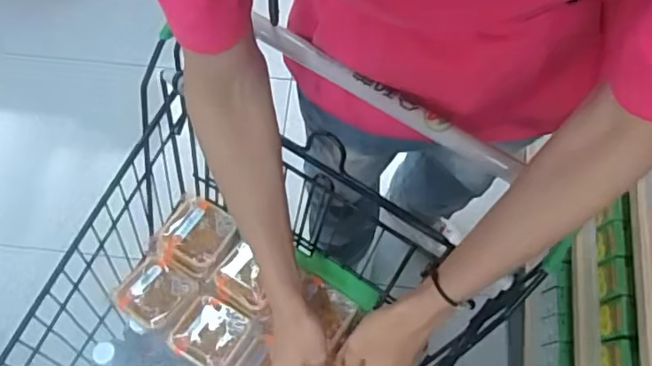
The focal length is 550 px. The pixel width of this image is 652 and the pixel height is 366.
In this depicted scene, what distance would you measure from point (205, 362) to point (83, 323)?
0.583 feet

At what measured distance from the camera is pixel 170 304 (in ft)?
2.510

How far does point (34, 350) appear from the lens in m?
0.676

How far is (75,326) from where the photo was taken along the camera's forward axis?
73.8 cm

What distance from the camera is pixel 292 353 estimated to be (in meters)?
0.606

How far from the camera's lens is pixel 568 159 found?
16.22 inches

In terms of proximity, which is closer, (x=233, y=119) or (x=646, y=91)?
(x=646, y=91)

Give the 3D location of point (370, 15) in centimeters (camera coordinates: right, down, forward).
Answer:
(3.8, -14.1, 46.5)

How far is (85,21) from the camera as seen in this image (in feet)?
5.975

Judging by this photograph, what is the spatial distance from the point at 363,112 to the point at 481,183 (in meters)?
0.422

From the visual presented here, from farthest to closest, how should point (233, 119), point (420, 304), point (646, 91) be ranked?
point (420, 304)
point (233, 119)
point (646, 91)

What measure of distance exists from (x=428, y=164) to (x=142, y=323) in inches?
23.83

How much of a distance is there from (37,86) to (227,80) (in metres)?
1.820

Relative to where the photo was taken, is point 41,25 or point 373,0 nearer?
point 373,0

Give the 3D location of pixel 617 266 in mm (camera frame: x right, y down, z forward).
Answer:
(500, 142, 946)

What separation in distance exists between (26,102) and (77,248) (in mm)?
1537

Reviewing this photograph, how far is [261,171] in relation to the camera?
0.496 meters

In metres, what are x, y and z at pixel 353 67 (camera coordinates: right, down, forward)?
(0.030, -0.124, 0.592)

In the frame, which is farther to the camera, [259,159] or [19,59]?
[19,59]

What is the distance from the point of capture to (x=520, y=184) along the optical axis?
1.482 feet

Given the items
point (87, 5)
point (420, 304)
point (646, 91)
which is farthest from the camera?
point (87, 5)

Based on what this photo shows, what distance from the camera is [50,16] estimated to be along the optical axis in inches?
71.36

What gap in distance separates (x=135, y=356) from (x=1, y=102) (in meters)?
1.475
